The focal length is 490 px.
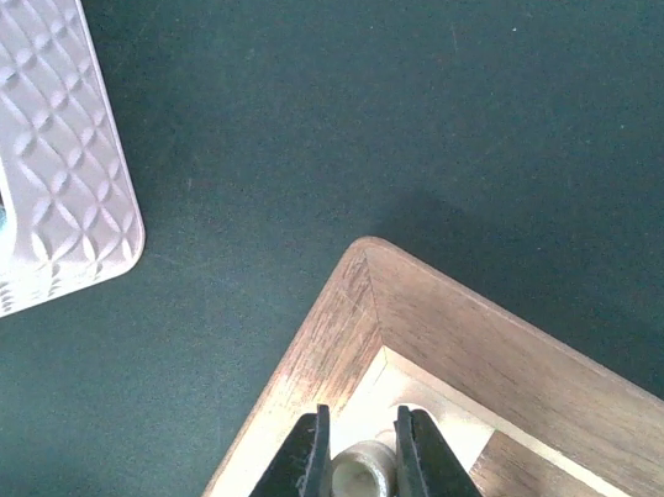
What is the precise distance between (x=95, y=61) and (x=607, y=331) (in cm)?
18.0

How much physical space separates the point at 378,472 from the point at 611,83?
0.399 feet

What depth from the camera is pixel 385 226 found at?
0.145 m

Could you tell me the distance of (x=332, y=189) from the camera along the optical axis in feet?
0.488

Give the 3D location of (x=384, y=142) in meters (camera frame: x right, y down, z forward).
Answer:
(0.016, -0.032, 0.146)

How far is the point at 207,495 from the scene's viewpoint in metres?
0.128

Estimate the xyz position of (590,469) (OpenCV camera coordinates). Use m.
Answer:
(0.061, 0.052, 0.109)

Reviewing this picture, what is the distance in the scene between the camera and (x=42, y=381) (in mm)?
168

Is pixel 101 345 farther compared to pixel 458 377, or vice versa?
pixel 101 345

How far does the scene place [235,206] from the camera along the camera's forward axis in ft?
0.509

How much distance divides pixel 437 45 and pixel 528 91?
1.18 inches

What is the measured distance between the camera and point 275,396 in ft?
0.409

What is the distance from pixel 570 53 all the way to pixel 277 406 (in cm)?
12.7

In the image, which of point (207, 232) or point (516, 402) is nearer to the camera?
point (516, 402)

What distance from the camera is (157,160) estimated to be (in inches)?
6.35

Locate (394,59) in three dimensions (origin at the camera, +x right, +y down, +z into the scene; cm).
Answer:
(1.9, -5.6, 14.6)

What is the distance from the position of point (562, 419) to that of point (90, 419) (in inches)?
5.82

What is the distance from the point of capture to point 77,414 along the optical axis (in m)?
0.165

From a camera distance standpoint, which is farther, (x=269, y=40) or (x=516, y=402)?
(x=269, y=40)

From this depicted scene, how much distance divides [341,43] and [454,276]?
79 mm

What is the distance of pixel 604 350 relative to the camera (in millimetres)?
131
